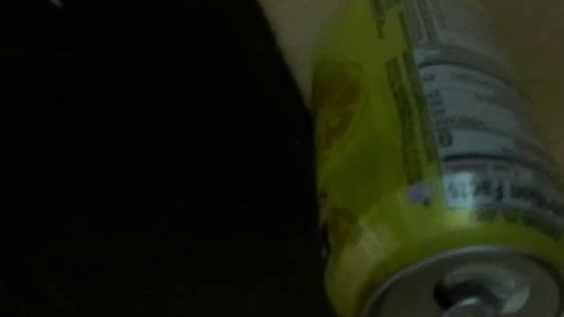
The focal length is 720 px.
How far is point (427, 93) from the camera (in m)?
0.177
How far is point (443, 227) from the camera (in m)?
0.154
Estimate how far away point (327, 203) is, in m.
0.179
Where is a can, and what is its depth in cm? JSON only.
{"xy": [456, 242], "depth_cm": 15.3}
